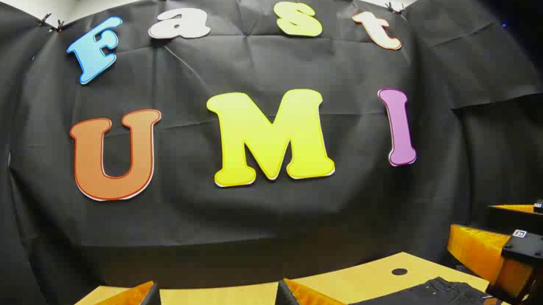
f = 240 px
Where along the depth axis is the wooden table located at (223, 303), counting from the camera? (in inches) 18.0 inches
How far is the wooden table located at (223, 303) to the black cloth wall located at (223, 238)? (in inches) 7.8 inches
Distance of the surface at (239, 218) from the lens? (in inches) 22.7 inches
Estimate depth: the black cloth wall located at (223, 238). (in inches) 22.1 inches
